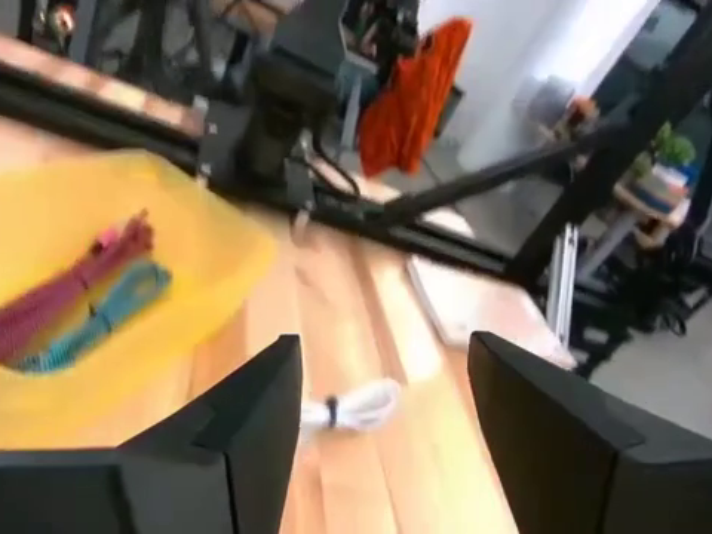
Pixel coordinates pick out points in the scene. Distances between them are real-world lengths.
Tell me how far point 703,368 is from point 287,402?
3.987 metres

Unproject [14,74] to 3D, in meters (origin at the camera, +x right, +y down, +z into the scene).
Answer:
(-0.316, -0.177, 0.431)

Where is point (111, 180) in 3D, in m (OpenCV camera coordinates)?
(-0.159, -0.057, 0.308)

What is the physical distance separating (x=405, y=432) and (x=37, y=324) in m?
0.237

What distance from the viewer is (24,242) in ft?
0.865

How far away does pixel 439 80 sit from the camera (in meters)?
2.182

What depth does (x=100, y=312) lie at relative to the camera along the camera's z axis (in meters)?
0.277

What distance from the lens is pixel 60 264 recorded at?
0.979 feet

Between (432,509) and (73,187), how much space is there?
292mm

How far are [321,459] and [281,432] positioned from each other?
0.720 feet

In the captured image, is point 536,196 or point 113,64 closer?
point 113,64

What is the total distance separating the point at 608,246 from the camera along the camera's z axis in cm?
336.9

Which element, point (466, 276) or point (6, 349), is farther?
point (466, 276)

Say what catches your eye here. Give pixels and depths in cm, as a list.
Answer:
- yellow tray (42,223): 26.9 cm

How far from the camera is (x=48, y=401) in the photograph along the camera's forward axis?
19.0cm

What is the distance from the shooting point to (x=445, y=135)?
4489 millimetres

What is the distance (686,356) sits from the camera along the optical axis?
3.274 meters

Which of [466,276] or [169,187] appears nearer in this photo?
[169,187]
